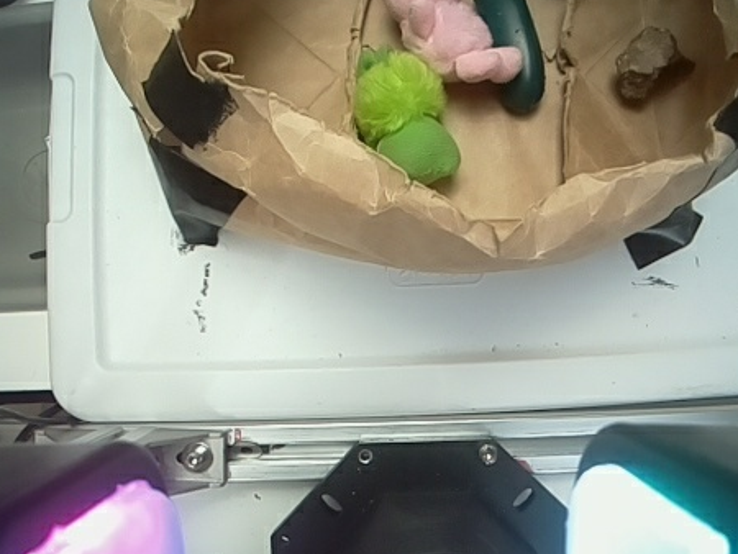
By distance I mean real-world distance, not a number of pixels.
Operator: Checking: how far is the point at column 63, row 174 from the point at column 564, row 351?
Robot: The straight-line distance between the point at column 63, row 174 and the point at column 564, row 351 is 27.8 centimeters.
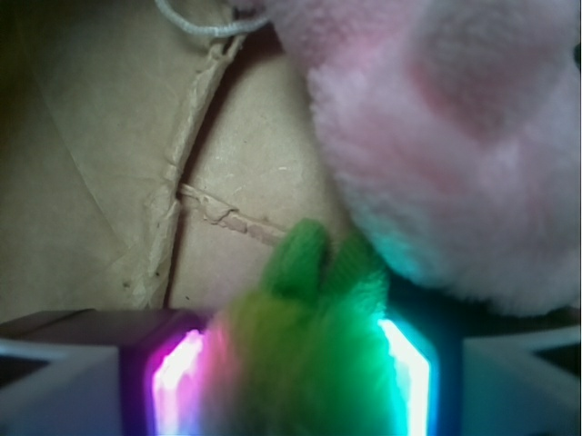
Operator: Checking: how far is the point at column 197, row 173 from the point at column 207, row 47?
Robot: The straight-line distance between the point at column 197, row 173 and the point at column 207, row 47 is 2.8 centimeters.
